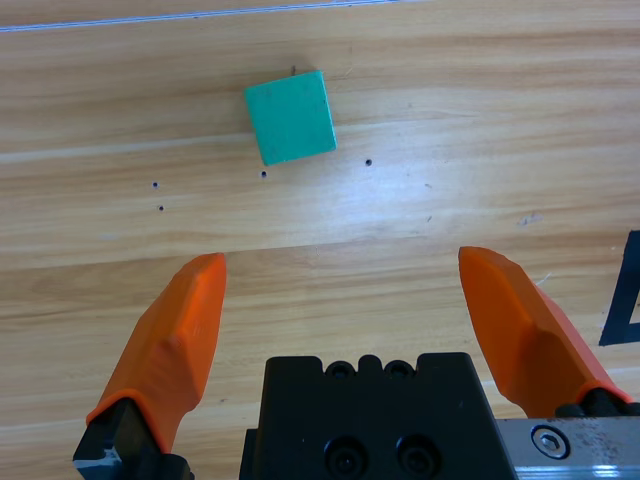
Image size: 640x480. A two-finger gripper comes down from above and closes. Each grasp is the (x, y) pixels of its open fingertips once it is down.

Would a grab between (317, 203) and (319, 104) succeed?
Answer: No

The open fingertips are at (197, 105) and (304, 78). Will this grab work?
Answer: No

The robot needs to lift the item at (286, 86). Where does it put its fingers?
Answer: [[239, 127], [345, 101]]

